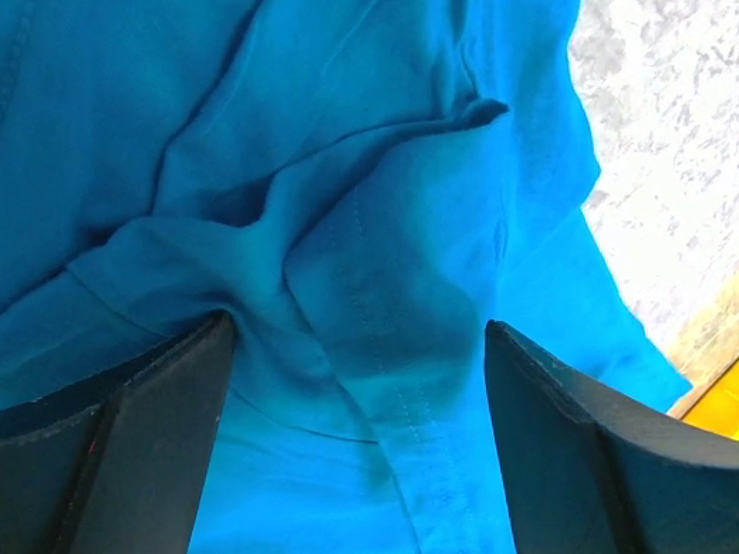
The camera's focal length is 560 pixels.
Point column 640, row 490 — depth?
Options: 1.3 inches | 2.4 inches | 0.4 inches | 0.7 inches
2.4 inches
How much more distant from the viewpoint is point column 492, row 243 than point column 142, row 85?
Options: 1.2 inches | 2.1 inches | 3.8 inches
2.1 inches
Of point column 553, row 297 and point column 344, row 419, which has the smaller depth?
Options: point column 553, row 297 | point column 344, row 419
point column 344, row 419
